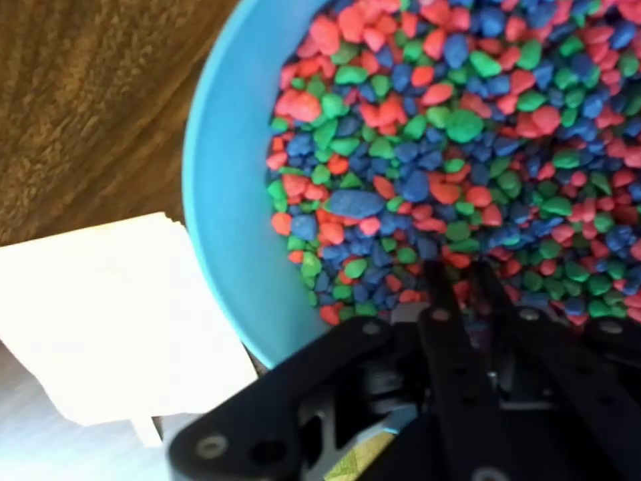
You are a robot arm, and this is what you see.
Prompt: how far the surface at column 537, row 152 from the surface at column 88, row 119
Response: 0.173 m

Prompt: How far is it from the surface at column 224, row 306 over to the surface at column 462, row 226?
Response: 0.079 m

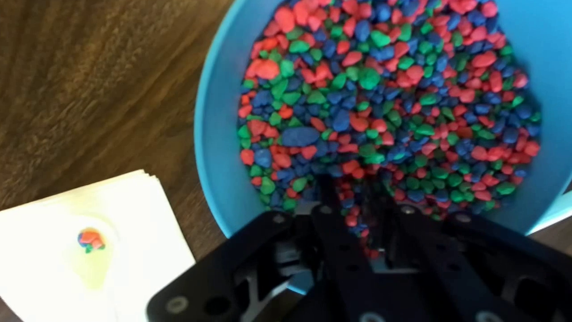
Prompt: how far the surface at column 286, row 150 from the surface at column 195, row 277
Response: 0.085 m

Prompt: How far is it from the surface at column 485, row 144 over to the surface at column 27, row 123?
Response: 0.247 m

